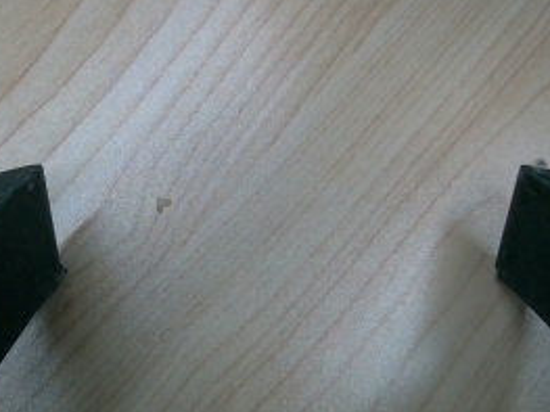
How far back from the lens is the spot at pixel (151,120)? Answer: The spot at pixel (151,120) sits about 10.8 centimetres away.
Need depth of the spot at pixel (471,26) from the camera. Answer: The depth is 12.5 centimetres.
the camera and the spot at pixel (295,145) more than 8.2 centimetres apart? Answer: Yes
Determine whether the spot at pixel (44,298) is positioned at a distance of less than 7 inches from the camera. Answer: Yes
